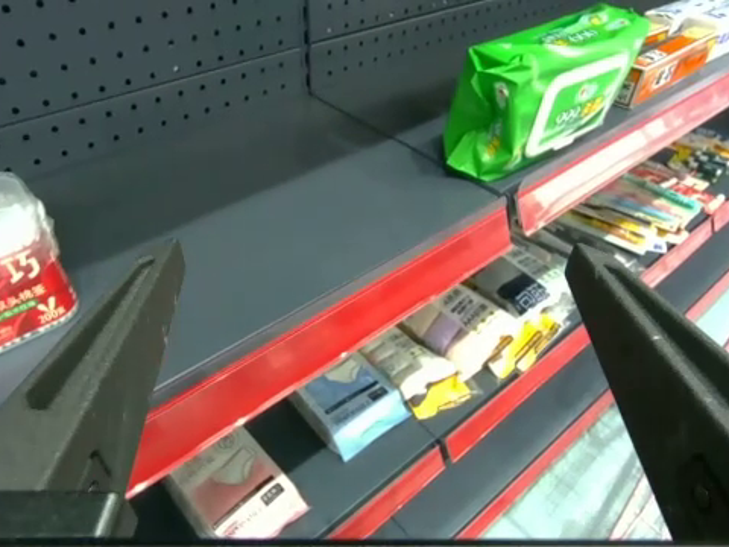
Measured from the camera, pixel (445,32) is 72.9 centimeters away.
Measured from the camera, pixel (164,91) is 50.5 centimeters away.
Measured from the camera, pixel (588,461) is 123.8 centimeters away.
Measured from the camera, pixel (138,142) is 51.3 centimeters away.
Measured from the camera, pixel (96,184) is 45.5 centimeters away.
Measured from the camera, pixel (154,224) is 40.5 centimeters away.
